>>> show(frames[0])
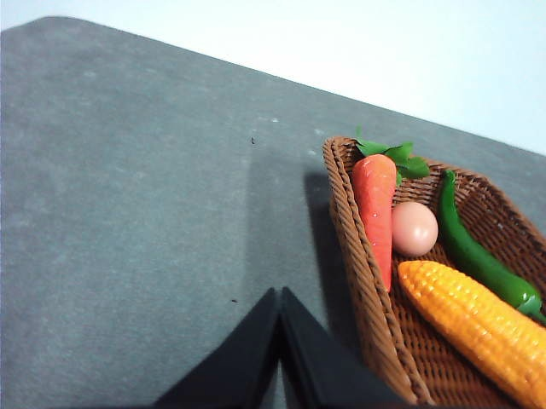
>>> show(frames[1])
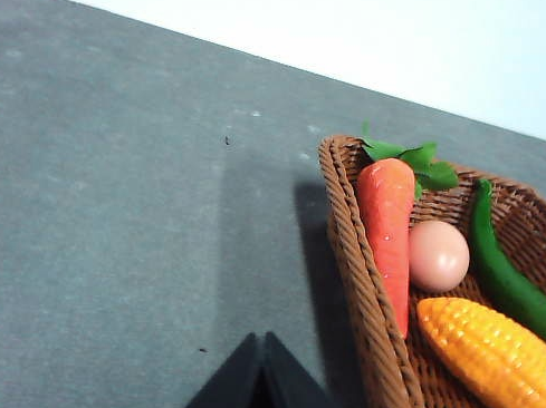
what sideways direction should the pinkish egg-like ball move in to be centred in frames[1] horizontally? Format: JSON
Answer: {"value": "left"}
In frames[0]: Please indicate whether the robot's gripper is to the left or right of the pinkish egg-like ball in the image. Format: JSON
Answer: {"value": "left"}
